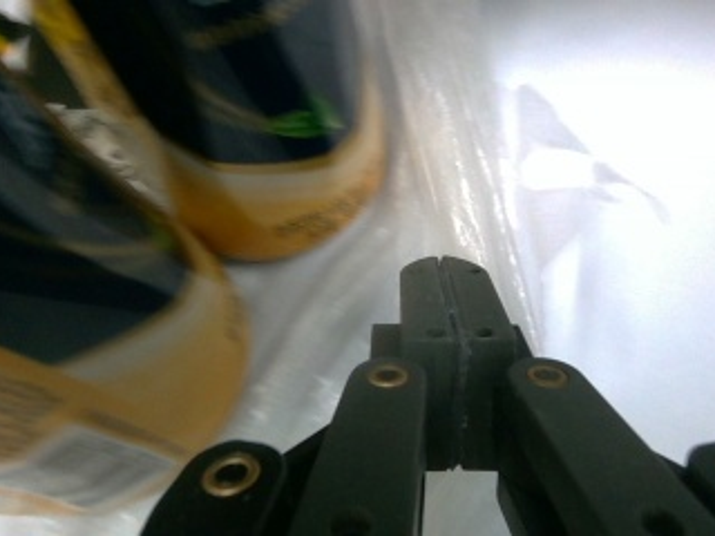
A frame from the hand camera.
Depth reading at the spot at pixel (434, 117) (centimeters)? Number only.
15.4
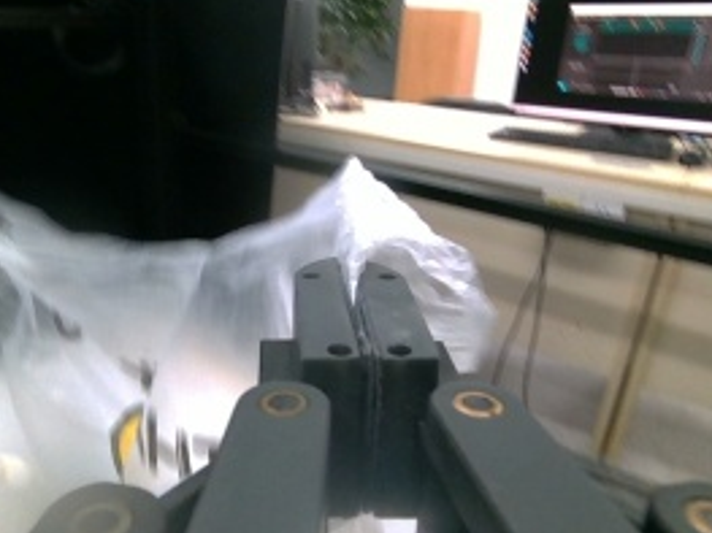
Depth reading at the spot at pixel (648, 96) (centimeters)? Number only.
164.7
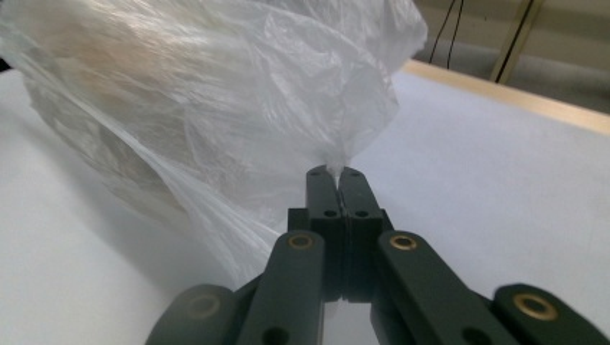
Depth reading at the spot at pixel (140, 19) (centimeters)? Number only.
16.5
